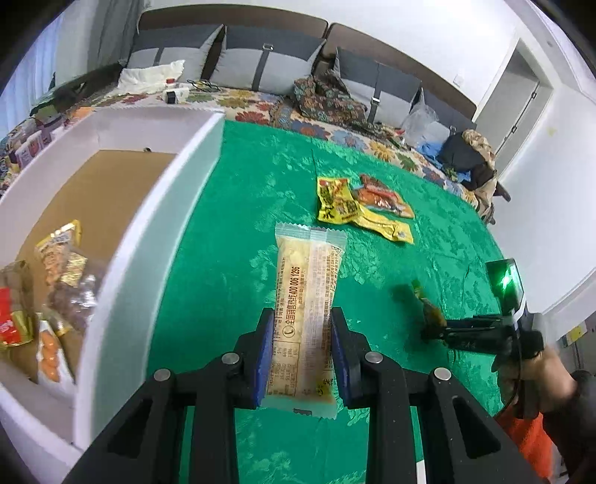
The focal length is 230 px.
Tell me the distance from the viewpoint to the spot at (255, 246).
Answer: 0.316 m
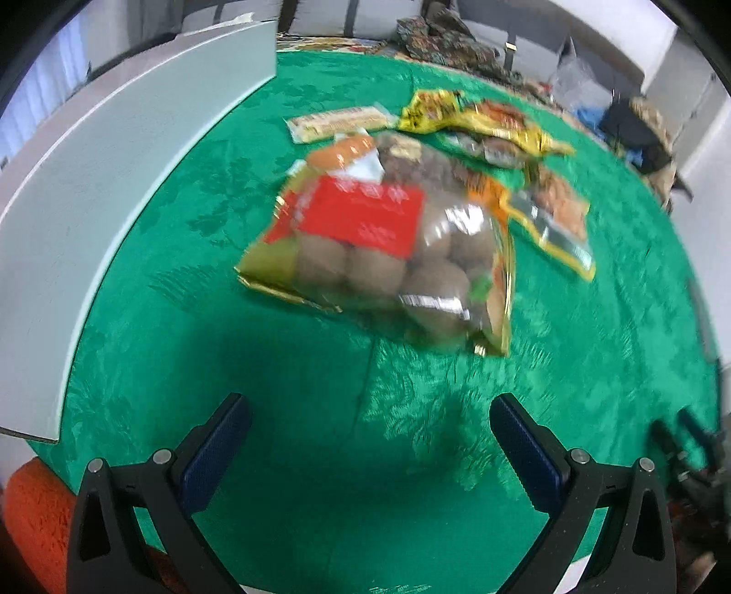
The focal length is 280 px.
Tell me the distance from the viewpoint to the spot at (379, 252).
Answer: 0.109 m
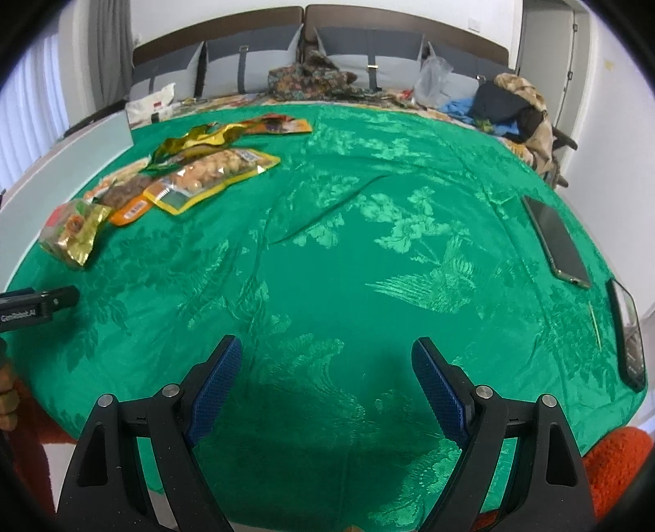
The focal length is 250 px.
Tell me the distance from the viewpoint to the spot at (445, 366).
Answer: 0.088 m
